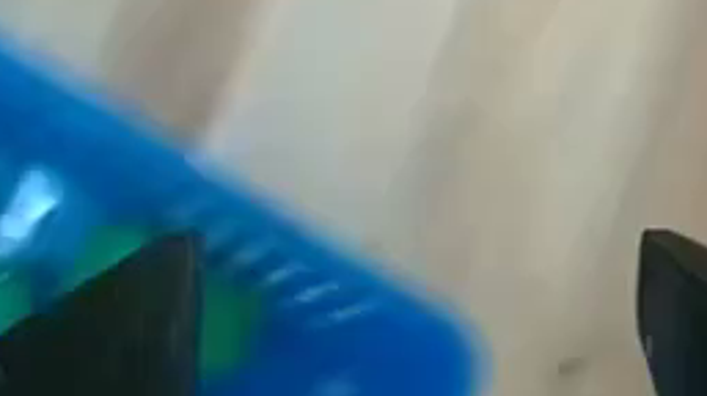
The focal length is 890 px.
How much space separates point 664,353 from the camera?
10.1cm

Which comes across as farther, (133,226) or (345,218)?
(345,218)

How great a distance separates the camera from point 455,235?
0.676ft

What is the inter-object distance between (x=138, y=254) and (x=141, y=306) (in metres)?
0.01

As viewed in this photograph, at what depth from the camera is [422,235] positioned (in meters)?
0.21

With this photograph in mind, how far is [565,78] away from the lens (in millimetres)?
212

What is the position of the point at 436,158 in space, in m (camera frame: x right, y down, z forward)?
(0.019, -0.010, 0.207)

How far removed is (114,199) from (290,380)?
56mm

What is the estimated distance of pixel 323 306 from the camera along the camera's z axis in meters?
0.17

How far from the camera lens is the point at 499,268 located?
0.678ft

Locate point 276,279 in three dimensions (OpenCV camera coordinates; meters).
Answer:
(-0.014, 0.015, 0.166)

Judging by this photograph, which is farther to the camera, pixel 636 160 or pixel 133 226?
pixel 636 160

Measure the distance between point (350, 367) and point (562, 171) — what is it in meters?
0.07

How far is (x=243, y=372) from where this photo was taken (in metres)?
0.19

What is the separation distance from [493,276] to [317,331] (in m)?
0.05

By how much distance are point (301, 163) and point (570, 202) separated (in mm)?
64

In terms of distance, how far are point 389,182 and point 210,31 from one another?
0.05 m

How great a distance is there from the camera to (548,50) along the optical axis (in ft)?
0.69

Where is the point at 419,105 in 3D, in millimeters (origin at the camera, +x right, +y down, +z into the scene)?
(15, -22, 206)

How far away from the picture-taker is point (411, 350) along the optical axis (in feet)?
0.53
